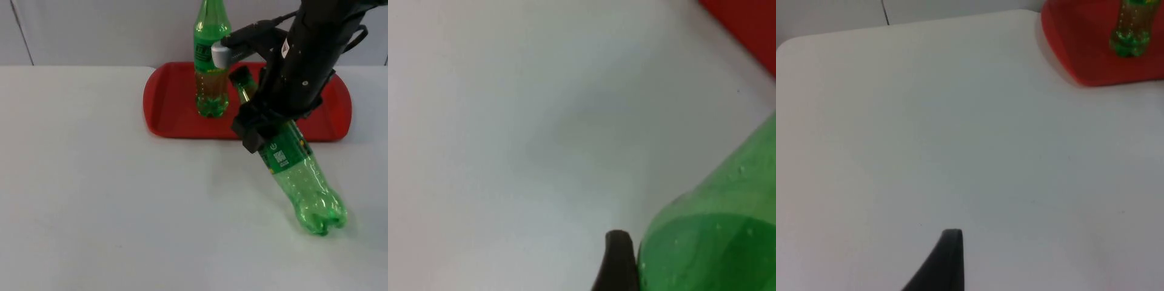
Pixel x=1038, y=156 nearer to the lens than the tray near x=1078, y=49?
yes
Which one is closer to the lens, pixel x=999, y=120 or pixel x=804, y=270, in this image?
pixel x=804, y=270
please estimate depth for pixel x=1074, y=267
about 0.403 m
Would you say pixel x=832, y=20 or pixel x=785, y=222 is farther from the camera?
pixel x=832, y=20
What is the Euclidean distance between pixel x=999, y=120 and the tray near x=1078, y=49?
about 0.213 m
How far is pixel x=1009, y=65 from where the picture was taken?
about 0.634 m
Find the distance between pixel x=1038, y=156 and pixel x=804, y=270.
about 0.315 m
